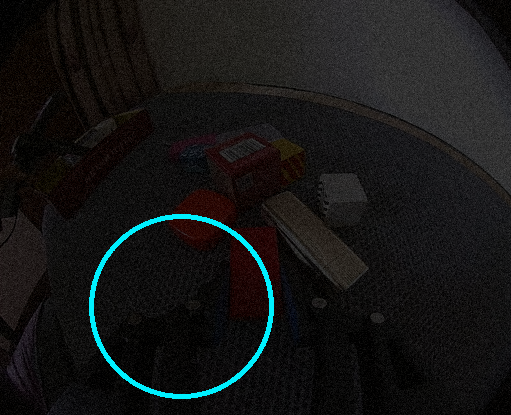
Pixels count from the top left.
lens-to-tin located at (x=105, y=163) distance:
23.5 cm
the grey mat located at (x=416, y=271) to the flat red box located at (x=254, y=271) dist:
13.5 cm
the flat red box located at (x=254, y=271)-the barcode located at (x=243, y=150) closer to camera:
The flat red box
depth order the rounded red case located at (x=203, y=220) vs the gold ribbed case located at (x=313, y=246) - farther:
The rounded red case
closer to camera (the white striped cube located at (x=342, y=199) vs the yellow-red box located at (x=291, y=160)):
The white striped cube
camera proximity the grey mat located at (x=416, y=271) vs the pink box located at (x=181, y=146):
The grey mat
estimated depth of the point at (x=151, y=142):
28.5 cm
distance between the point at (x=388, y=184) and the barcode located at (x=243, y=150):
16.0 cm
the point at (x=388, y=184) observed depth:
18.0 cm
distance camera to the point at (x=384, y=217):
15.5 cm
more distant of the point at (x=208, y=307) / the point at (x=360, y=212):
The point at (x=360, y=212)
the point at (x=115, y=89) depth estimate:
59.3 cm
